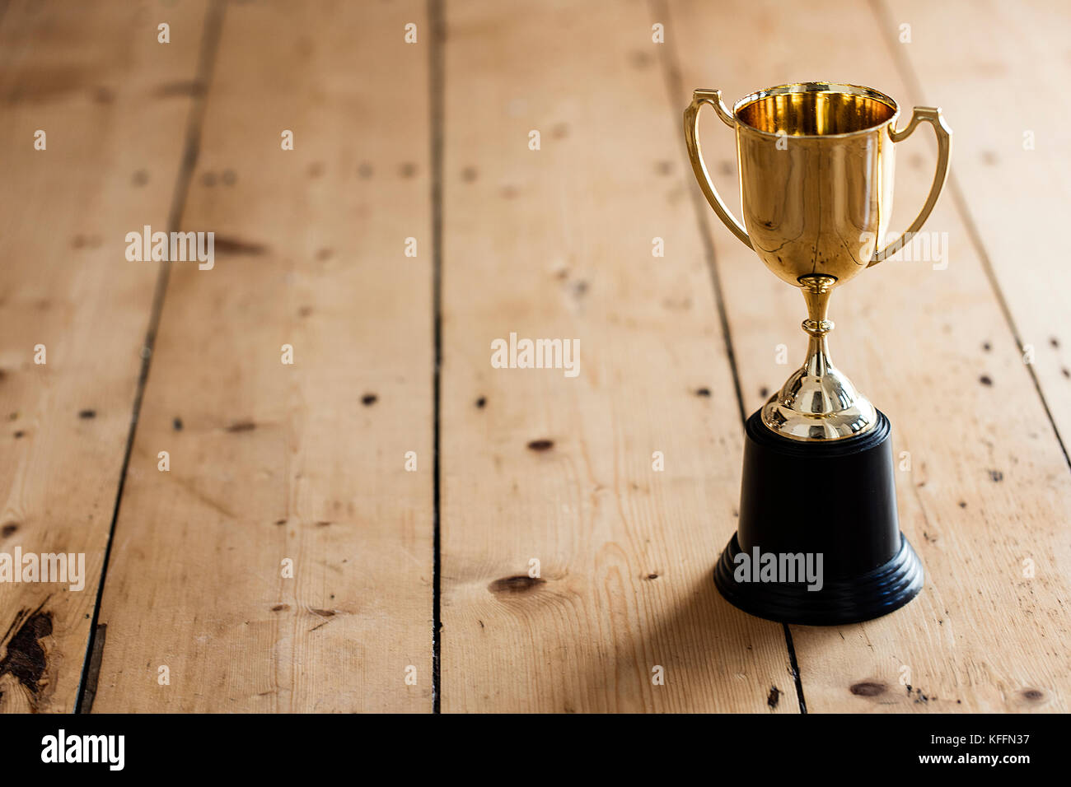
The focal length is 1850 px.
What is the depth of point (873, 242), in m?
0.461
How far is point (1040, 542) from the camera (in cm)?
51.9
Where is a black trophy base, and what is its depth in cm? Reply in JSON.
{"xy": [817, 530], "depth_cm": 48.1}
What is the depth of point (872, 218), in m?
0.455
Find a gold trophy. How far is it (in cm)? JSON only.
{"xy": [817, 404], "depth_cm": 47.5}
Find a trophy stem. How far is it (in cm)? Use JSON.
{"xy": [817, 382], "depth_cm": 47.5}
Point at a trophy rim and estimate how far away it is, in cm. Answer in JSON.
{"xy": [818, 89], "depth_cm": 46.6}
